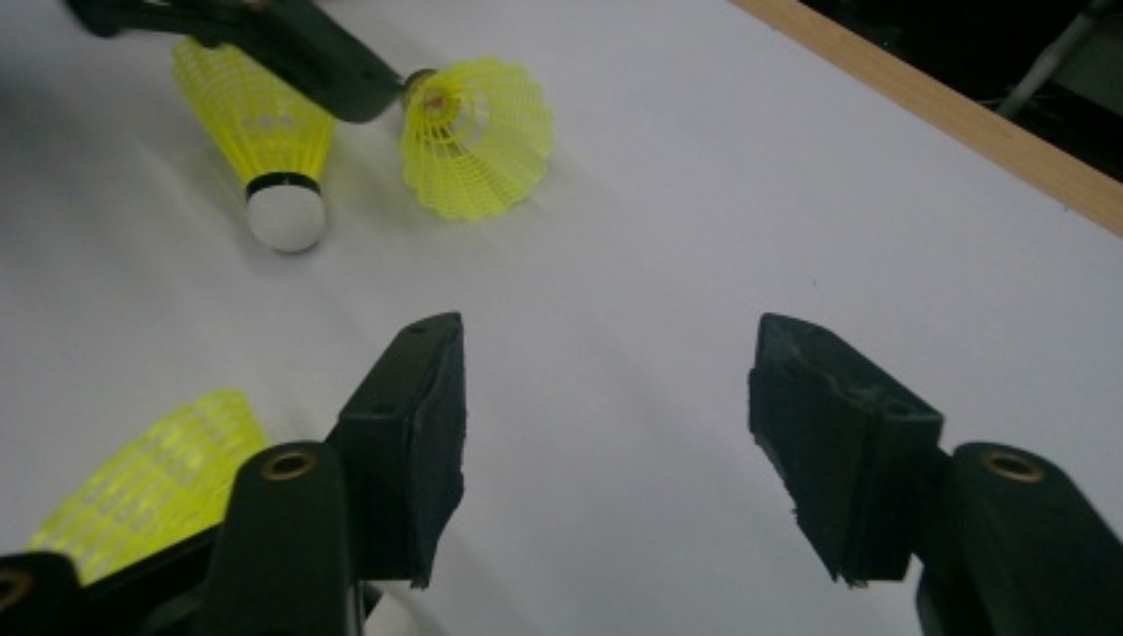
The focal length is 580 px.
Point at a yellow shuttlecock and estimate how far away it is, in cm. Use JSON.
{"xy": [478, 139], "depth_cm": 23.1}
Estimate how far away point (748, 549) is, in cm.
18.0
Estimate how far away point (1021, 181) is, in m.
0.32
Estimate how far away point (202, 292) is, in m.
0.21
